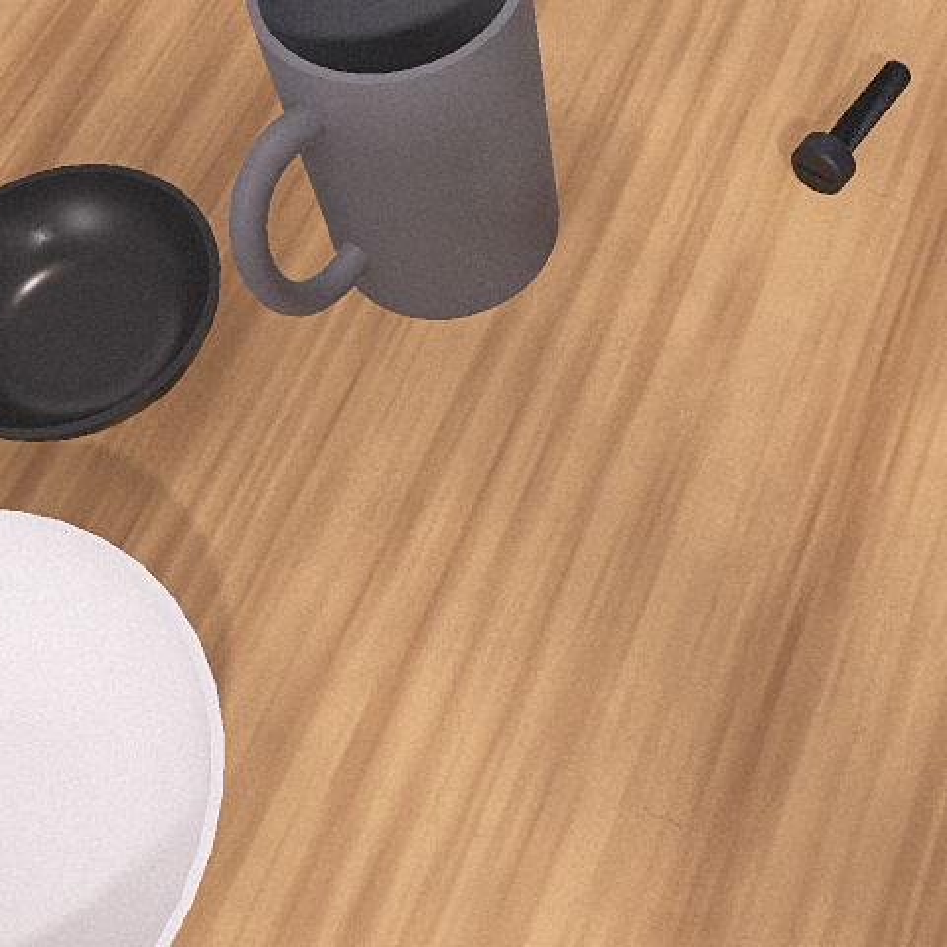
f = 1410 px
1. How far is the bowl located at <16, 703> displaced sideways from the gripper fingers?
a. left: 6 in
b. right: 6 in
a. left: 6 in
2. From the tips of the fingers, how far forward along the approach axis is the bolt?
a. 57 in
b. 13 in
c. 27 in
b. 13 in
3. Verify: TCP axis passes within 2 in of the spot at <861, 291>.
a. No
b. Yes
a. No
4. How far do I need to slide sideways to line up with the bowl located at <60, 302>?
a. left: 7 in
b. right: 7 in
a. left: 7 in
5. Figure out whether the spot at <452, 691> lies left or right of the hand.
a. left
b. right
a. left
6. Along the viewing direction, how far away is the bowl located at <16, 703>?
a. 23 in
b. 15 in
b. 15 in
7. State whether the mug appears left or right of the gripper.
a. right
b. left
b. left
